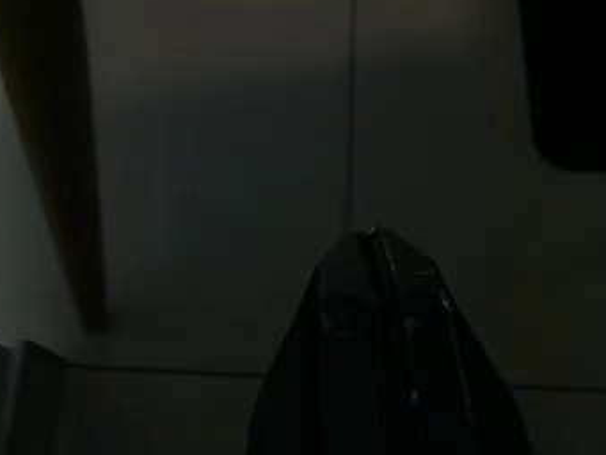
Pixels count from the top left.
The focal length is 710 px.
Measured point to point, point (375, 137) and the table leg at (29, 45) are 47.7 centimetres apart.
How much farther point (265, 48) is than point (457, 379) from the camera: 75.7 centimetres.
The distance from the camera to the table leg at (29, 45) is 37.8 centimetres.
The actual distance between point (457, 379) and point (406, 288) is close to 1.2 centimetres.
